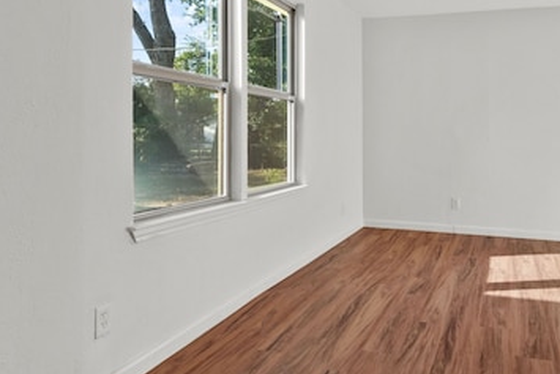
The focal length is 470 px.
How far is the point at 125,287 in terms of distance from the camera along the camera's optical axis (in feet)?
7.47

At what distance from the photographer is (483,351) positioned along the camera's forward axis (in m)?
2.36

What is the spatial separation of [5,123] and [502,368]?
229cm

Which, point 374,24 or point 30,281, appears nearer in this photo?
point 30,281

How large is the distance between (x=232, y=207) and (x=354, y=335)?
1.04m

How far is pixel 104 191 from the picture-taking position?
83.8 inches

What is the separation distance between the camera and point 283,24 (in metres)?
3.86

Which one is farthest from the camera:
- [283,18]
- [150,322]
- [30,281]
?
[283,18]

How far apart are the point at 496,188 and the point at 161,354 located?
3.84m

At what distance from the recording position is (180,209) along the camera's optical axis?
9.10 feet

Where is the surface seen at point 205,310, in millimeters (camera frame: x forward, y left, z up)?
(2834, 393, -683)

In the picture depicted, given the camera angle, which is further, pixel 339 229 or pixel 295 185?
pixel 339 229

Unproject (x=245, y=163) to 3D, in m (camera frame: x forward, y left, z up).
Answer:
(3.15, 0.21, 0.16)

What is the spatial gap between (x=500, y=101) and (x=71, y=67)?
4274 millimetres

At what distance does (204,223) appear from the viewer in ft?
9.07

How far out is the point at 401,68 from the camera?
521cm

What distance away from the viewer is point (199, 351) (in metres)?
2.60

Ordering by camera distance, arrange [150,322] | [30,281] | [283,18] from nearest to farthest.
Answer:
[30,281]
[150,322]
[283,18]

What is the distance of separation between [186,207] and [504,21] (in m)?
3.94

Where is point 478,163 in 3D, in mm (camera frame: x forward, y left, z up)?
(4922, -2215, 259)

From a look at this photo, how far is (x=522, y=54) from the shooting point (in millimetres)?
4575

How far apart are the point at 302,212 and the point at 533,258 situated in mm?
2159

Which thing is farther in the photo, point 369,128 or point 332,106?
point 369,128
